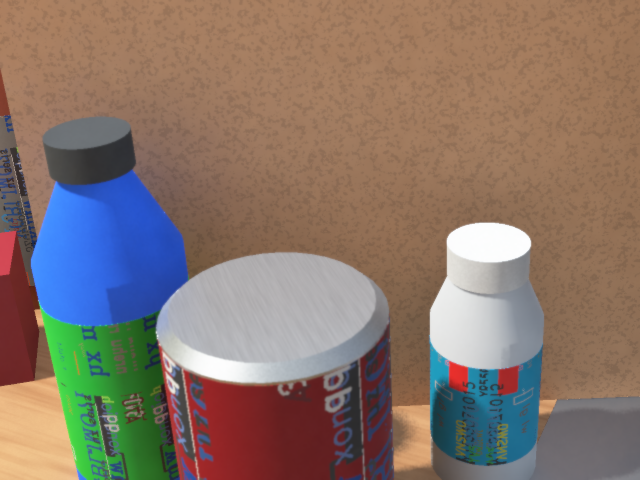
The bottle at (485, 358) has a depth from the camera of 35 centimeters.
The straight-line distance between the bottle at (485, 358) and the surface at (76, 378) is 15 centimeters.
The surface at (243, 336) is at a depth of 29 centimeters.
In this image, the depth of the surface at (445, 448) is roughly 38 centimeters.
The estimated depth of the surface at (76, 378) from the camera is 36 centimeters.
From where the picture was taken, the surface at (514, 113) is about 37 centimeters away.
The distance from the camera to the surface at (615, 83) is 37 centimeters.
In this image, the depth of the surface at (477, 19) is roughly 35 centimeters.
